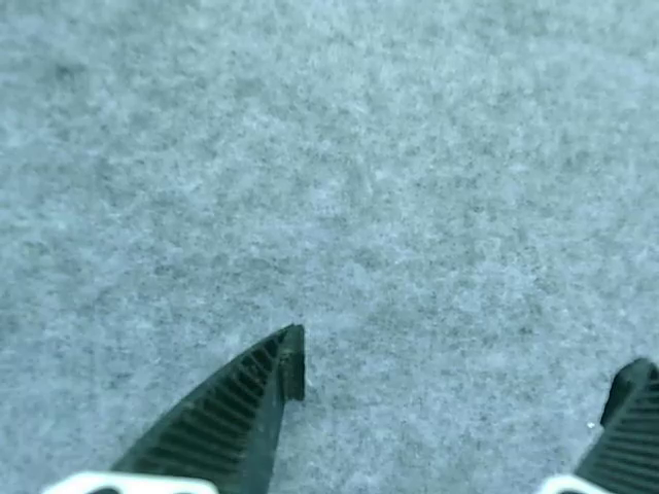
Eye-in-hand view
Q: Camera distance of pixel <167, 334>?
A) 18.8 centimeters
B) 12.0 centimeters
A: B
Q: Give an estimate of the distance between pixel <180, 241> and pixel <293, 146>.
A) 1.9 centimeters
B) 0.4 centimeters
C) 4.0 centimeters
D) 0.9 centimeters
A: C
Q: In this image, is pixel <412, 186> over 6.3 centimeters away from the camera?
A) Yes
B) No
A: A
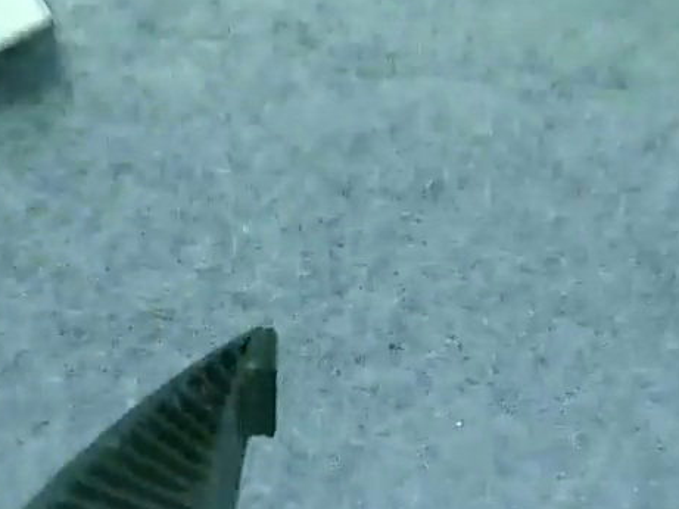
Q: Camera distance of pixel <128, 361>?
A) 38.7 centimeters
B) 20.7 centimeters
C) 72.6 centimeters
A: B
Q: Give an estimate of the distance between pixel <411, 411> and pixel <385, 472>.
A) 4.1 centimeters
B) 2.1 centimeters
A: B
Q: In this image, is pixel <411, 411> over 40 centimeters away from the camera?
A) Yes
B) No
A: B
